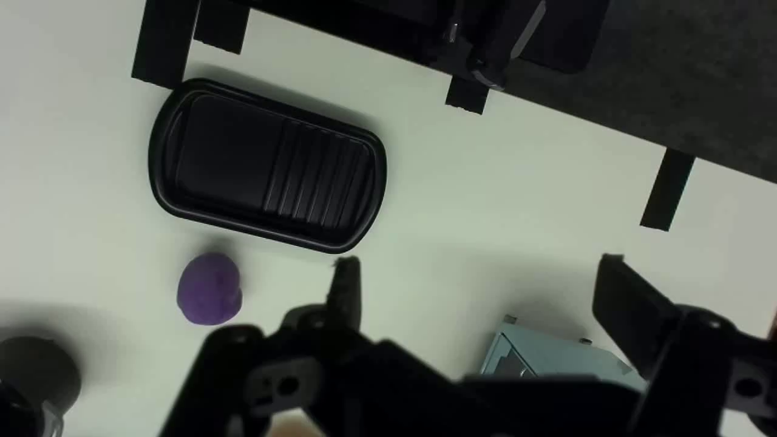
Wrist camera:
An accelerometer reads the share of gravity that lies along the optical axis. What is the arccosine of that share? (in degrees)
18°
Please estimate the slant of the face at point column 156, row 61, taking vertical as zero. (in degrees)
89°
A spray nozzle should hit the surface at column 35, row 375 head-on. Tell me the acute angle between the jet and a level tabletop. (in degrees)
5°
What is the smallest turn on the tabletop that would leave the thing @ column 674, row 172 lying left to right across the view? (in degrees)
77°
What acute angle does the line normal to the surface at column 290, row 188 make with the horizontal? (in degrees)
88°
